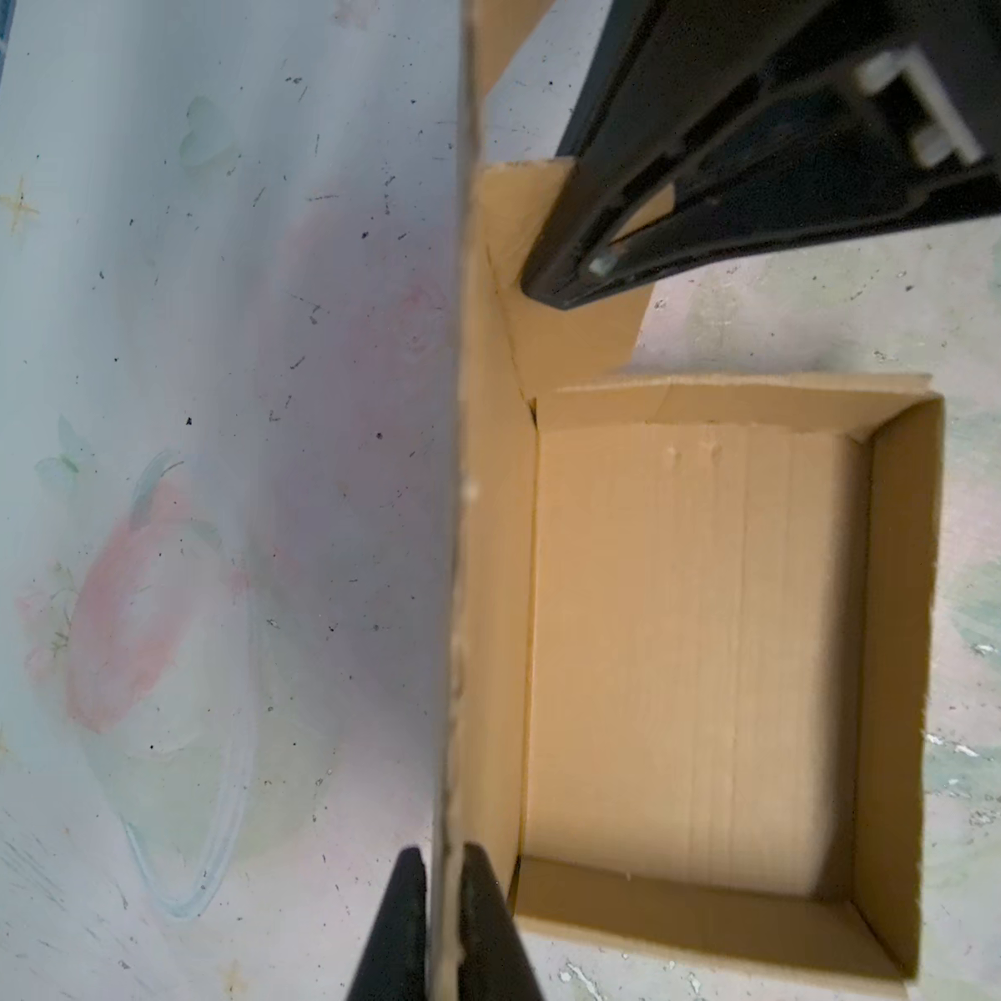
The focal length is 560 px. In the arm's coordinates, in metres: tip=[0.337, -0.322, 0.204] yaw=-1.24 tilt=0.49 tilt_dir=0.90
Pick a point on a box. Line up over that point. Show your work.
Box: pixel (694, 586)
Going straight down, the gripper lands at: (534, 636)
Gap right in the image ≈ 0.071 m
Gap up in the image ≈ 0.024 m
Image right, in the arm's axes = (cos(yaw), sin(yaw)) = (cos(-1.24), sin(-1.24)) = (0.325, -0.946)
Image up, in the arm's axes = (-sin(yaw), cos(yaw)) = (0.946, 0.325)
Move = gap right × image right + gap up × image up = 0.071 × (0.325, -0.946) + 0.024 × (0.946, 0.325) = (0.046, -0.059) m
Goal = tip + move = (0.337, -0.322) + (0.046, -0.059) = (0.383, -0.381) m
Distance to move = √(0.046² + (-0.059)²) = 0.075 m
Lined up already (within 0.02 m)? 0.075 ≥ 0.02, so no
